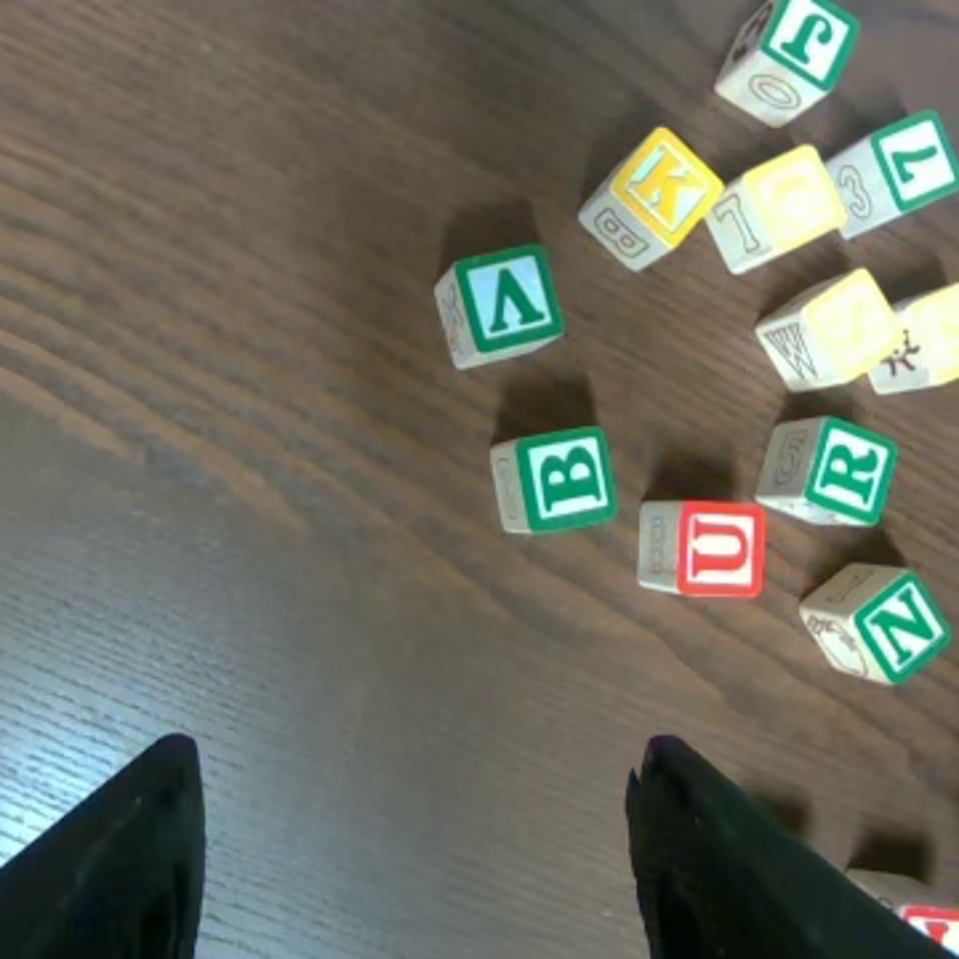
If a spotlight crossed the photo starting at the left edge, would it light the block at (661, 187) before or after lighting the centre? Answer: after
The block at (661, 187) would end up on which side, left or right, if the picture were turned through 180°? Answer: left
